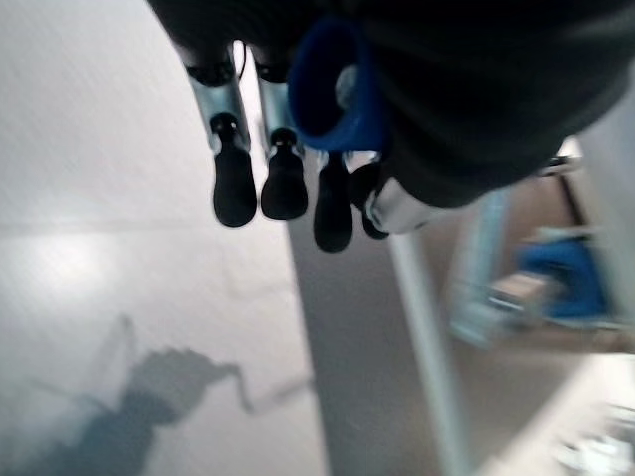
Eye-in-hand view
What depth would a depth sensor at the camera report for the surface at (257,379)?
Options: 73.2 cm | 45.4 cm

45.4 cm

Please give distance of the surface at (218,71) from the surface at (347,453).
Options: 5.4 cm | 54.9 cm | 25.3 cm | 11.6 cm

54.9 cm

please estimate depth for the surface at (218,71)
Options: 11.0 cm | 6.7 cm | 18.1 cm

11.0 cm

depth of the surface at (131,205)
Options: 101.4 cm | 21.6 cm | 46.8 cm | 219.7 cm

46.8 cm

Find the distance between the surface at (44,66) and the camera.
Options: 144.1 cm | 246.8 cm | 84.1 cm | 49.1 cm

49.1 cm

